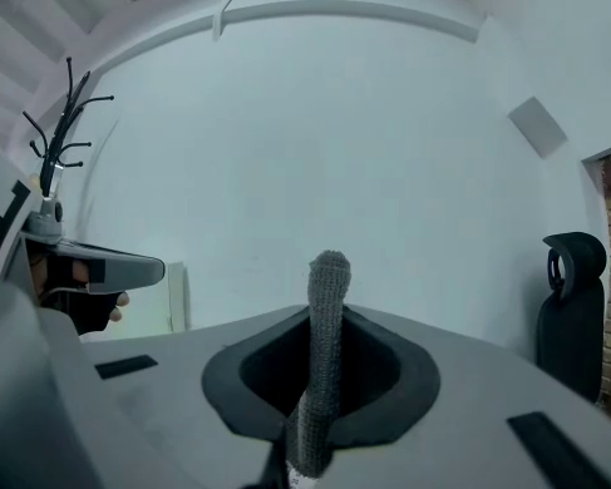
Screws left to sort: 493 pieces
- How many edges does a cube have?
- Twelve edges
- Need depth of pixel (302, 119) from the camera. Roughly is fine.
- Roughly 49 cm.
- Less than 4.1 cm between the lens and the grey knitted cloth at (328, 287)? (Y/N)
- N.
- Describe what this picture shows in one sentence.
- A wide-angle view from a gripper camera shows a grey knitted item standing up in front of a dark opening, with a pale wall, a black coat rack and a black chair in the background.
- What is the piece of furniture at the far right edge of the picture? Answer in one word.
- Chair
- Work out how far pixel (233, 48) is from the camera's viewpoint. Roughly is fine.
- Roughly 53 cm.
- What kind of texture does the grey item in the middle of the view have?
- A knitted, ribbed texture
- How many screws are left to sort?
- There are 493 screws left to sort.
